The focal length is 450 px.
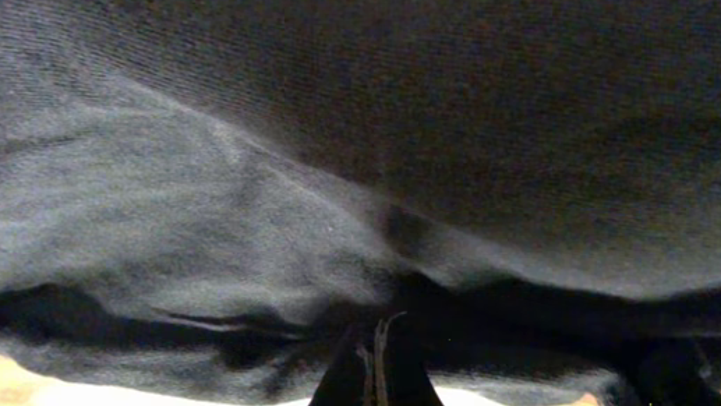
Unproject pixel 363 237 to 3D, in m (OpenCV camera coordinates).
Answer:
(0.001, 0.008, 0.103)

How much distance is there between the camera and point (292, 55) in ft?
0.252

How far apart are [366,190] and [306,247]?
0.025 metres

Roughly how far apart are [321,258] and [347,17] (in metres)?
0.055

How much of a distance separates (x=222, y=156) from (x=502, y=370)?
0.261 feet

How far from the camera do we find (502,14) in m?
0.072

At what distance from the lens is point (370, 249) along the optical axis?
0.345ft

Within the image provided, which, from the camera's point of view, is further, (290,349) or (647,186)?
(290,349)

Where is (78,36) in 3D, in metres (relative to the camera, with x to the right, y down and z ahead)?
(-0.050, -0.029, 0.079)

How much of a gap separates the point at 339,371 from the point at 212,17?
2.45 inches

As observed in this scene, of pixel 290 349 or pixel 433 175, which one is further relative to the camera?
pixel 290 349

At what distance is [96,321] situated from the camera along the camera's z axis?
133 mm

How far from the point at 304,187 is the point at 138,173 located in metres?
0.039

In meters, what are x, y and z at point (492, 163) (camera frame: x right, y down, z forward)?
(0.024, -0.007, 0.081)

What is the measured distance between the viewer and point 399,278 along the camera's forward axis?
0.358 feet

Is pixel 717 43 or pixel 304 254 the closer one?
pixel 717 43

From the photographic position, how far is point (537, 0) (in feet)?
0.233

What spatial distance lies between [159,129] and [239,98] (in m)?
0.025

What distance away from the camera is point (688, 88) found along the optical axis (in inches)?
2.86

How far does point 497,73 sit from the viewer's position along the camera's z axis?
0.074m

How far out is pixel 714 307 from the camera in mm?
100
